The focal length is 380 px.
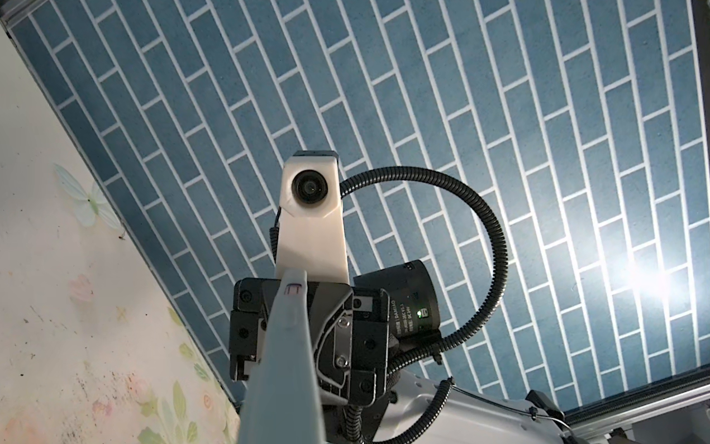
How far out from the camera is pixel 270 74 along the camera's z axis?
0.563 m

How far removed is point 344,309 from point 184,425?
407 millimetres

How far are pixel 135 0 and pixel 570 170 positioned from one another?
687mm

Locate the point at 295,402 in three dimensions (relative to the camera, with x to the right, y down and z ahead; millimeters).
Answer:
(-12, 33, 71)

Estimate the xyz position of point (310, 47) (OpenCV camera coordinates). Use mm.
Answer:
(-71, -232, 563)

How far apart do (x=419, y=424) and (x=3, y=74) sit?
57.1 centimetres

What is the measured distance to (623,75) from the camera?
63.8 cm

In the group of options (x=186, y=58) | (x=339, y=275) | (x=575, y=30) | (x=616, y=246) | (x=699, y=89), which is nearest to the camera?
(x=339, y=275)

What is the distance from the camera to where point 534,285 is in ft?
2.343

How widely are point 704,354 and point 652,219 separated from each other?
29.3 cm

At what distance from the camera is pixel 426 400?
1.060 ft

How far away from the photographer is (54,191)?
399mm

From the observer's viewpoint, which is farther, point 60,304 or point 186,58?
point 186,58

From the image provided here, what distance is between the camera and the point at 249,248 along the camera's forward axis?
2.047 feet

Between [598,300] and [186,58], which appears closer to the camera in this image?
[186,58]

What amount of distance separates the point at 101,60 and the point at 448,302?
2.211 ft

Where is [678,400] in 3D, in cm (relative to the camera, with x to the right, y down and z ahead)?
(57.2, 30.7, 79.0)

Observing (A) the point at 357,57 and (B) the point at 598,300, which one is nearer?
(A) the point at 357,57

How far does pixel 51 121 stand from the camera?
1.466ft

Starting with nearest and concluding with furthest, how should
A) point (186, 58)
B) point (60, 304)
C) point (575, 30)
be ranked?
point (60, 304) → point (186, 58) → point (575, 30)

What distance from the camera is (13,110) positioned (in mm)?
386

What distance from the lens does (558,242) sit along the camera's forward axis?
0.698m

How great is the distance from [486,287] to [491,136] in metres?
0.238
